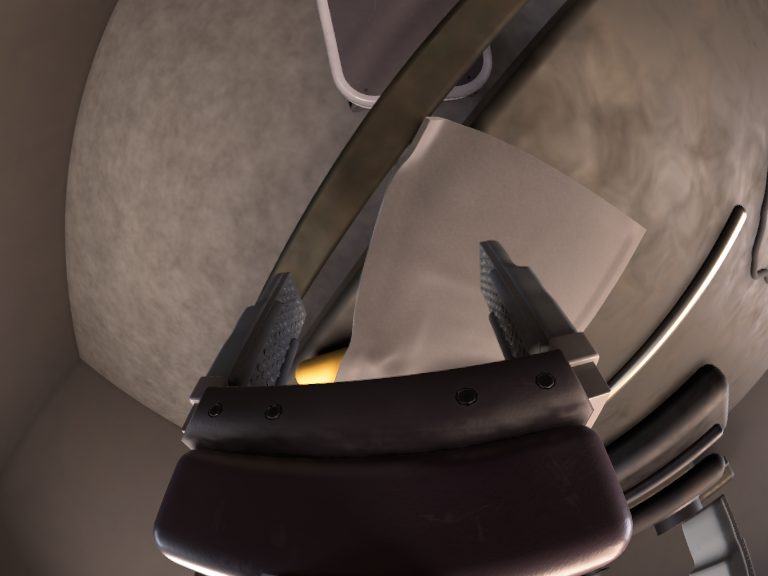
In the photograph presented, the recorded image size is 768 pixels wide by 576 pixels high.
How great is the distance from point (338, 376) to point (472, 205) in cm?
17.6

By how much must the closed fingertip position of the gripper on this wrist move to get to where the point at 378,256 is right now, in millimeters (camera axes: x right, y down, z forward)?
(-6, -20, 76)

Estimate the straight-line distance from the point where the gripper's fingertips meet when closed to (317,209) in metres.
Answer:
0.09

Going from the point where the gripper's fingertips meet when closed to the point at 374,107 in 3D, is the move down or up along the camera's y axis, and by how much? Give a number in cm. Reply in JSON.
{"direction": "up", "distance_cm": 11.2}

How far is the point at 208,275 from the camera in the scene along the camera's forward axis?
117.8cm

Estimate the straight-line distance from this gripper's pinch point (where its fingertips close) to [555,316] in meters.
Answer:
0.09

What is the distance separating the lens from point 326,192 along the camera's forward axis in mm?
201

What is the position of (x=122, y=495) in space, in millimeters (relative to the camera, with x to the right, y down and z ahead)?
(-1849, 1468, 1204)

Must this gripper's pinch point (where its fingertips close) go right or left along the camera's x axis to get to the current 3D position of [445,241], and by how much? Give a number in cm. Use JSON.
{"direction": "right", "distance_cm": 4.5}

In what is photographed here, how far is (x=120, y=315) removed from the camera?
132.8 cm

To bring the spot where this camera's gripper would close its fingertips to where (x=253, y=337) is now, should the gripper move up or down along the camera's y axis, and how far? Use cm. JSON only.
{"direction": "down", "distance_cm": 2.3}

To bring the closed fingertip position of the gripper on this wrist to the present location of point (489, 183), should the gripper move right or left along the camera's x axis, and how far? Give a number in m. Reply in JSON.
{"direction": "right", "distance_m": 0.074}

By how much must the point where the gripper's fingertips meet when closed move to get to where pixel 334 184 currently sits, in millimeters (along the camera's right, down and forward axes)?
(-35, -67, 44)

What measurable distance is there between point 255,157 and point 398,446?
1097 millimetres

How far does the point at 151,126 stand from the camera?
0.82 m

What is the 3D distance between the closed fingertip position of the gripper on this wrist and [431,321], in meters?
0.12

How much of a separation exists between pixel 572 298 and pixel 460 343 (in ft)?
0.39

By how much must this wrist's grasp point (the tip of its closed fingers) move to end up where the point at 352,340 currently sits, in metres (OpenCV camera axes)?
(-0.027, 0.046, 0.085)

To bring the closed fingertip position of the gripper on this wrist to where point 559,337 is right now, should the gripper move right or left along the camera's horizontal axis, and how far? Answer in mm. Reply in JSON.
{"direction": "right", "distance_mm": 49}

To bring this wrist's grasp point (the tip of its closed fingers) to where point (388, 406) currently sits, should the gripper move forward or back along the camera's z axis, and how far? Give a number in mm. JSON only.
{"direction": "back", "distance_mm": 93}
